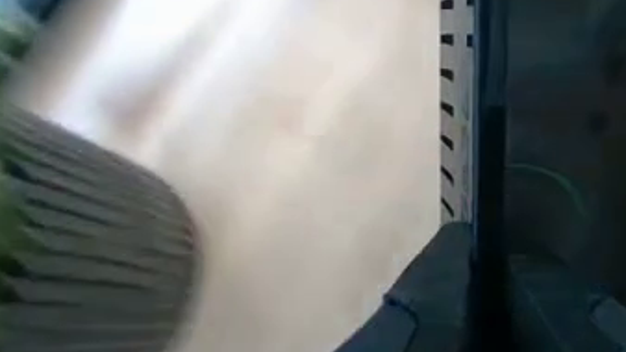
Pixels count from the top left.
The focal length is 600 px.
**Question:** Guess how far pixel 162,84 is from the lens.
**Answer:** approx. 0.353 meters

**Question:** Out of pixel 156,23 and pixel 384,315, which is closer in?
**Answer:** pixel 384,315

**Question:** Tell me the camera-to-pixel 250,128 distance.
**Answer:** approx. 0.327 meters

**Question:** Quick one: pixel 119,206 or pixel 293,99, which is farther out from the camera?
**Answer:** pixel 293,99

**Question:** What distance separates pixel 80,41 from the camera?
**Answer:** approx. 0.379 meters

